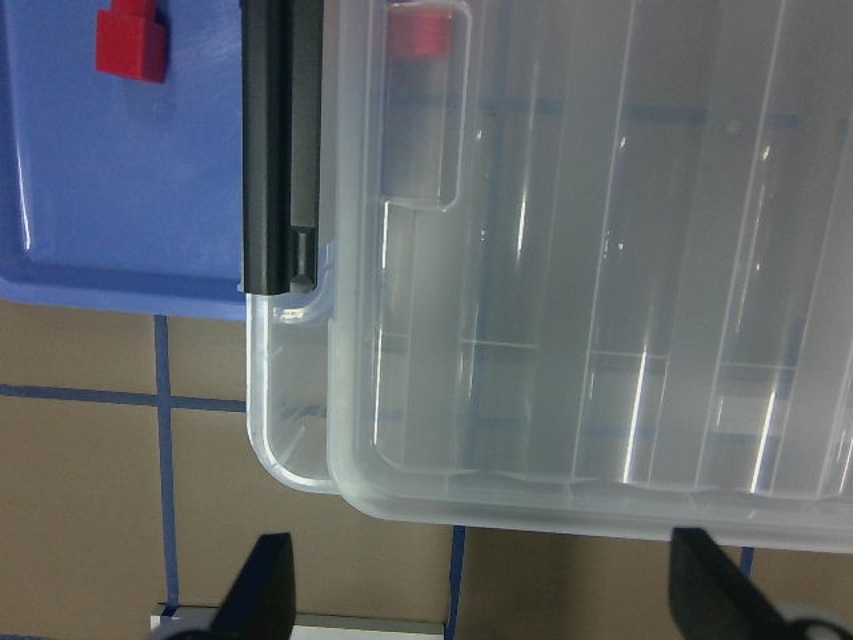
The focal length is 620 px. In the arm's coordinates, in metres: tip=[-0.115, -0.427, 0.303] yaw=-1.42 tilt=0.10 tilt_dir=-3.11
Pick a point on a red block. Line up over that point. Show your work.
Red block: pixel (128, 39)
Where the gripper would land: (454, 311)
Error right in the picture ~ -0.206 m
Error up in the picture ~ 0.188 m
Picture right, in the arm's axes = (cos(yaw), sin(yaw)) = (cos(-1.42), sin(-1.42)) = (0.150, -0.989)
Picture up, in the arm's axes = (-sin(yaw), cos(yaw)) = (0.989, 0.150)
Move = error right * picture right + error up * picture up = -0.206 * (0.150, -0.989) + 0.188 * (0.989, 0.150) = (0.155, 0.232) m
New position = tip + move = (-0.115, -0.427) + (0.155, 0.232) = (0.040, -0.195) m
Length of the move = sqrt(0.155**2 + 0.232**2) = 0.279 m
Lined up already (within 0.02 m)? 0.279 >= 0.02, so no
